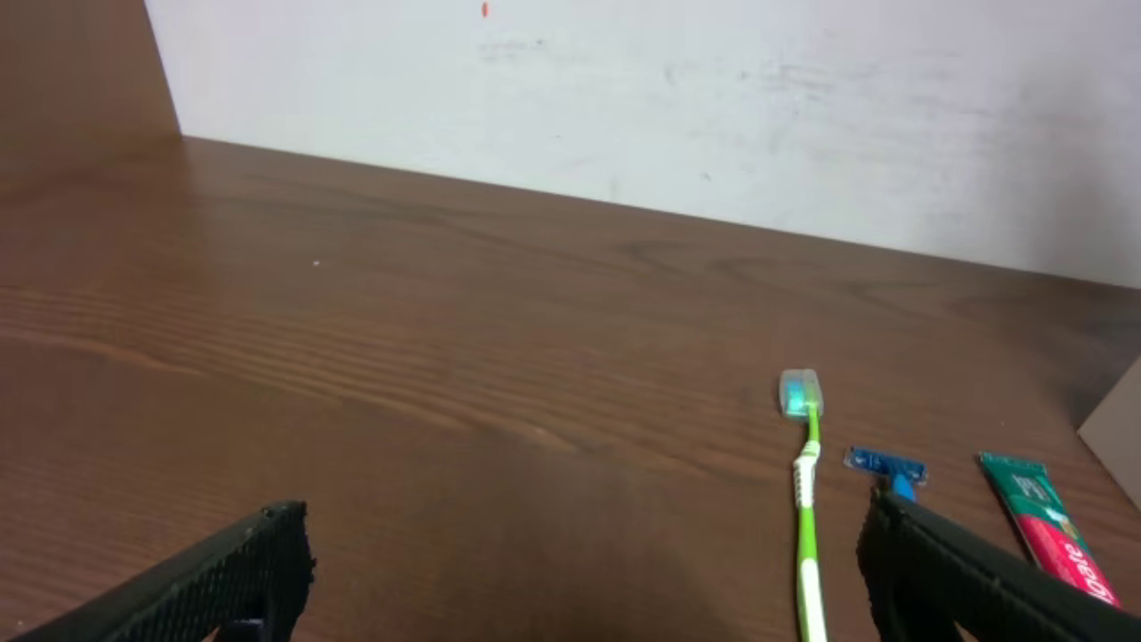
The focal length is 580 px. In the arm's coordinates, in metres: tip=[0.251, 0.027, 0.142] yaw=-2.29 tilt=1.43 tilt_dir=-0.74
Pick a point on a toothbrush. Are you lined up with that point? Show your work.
Toothbrush: at (803, 400)
Going straight down, the gripper lands: below the image
Error right in the image ≈ 0.159 m
Error up in the image ≈ 0.208 m
Image right, in the arm's axes = (cos(yaw), sin(yaw)) = (cos(-2.29), sin(-2.29)) = (-0.659, -0.752)
Image up, in the arm's axes = (-sin(yaw), cos(yaw)) = (0.752, -0.659)
Move = error right * image right + error up * image up = 0.159 * (-0.659, -0.752) + 0.208 * (0.752, -0.659) = (0.052, -0.257) m
New position = tip + move = (0.251, 0.027) + (0.052, -0.257) = (0.303, -0.230) m
Distance to move = sqrt(0.052^2 + (-0.257)^2) = 0.262 m
Lined up (within 0.02 m)? 0.262 >= 0.02, so no
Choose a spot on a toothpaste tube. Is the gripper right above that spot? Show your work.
Toothpaste tube: at (1052, 537)
Going straight down, the gripper lands: below the image
Error right in the image ≈ 0.251 m
Error up in the image ≈ 0.113 m
Image right, in the arm's axes = (cos(yaw), sin(yaw)) = (cos(-2.29), sin(-2.29)) = (-0.659, -0.752)
Image up, in the arm's axes = (-sin(yaw), cos(yaw)) = (0.752, -0.659)
Move = error right * image right + error up * image up = 0.251 * (-0.659, -0.752) + 0.113 * (0.752, -0.659) = (-0.080, -0.263) m
New position = tip + move = (0.251, 0.027) + (-0.080, -0.263) = (0.171, -0.236) m
Distance to move = sqrt((-0.080)^2 + (-0.263)^2) = 0.275 m
Lined up (within 0.02 m)? 0.275 >= 0.02, so no
